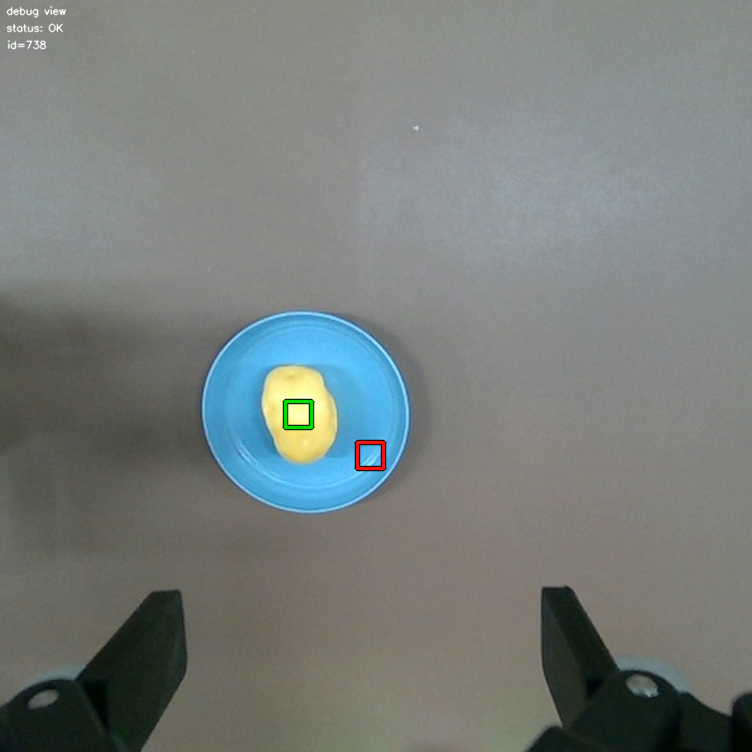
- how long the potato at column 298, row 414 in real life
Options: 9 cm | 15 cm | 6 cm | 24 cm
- 9 cm
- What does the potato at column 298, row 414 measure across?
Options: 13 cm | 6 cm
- 6 cm
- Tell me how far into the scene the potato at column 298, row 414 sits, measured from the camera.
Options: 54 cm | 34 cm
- 54 cm
